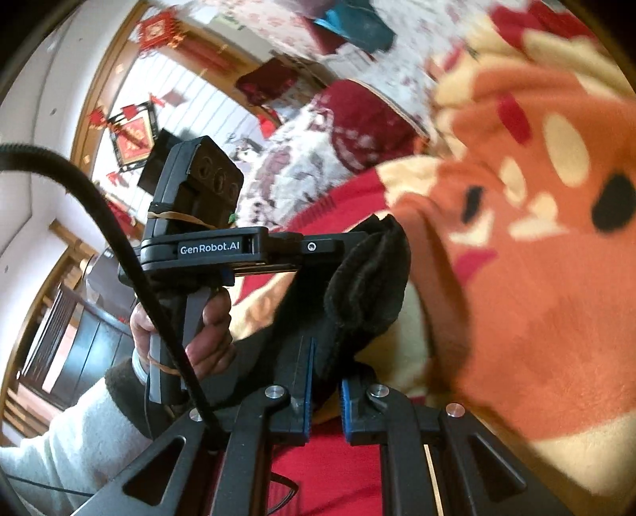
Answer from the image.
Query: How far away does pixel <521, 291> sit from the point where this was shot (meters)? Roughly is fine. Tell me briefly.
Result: It's 0.07 meters away.
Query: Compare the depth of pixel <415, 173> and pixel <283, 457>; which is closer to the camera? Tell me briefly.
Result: It's pixel <283, 457>.
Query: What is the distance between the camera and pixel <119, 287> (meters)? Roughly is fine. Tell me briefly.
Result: Roughly 2.22 meters.
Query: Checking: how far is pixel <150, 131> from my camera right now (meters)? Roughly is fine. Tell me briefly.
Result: About 1.52 meters.
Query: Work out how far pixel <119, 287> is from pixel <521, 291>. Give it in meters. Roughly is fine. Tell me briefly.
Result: It's about 3.30 meters.
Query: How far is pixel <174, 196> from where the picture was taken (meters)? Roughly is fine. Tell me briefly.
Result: About 0.14 meters.
